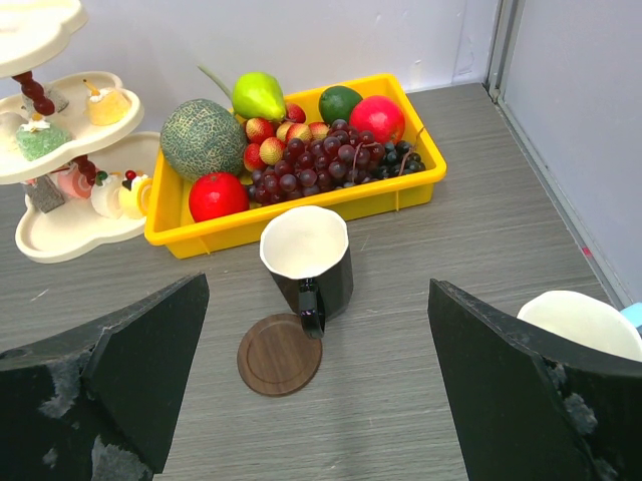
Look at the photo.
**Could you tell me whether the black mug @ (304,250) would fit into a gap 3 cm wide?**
no

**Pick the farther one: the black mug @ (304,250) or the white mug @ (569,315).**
The black mug is further.

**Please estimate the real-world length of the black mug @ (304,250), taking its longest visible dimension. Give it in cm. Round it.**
around 12 cm

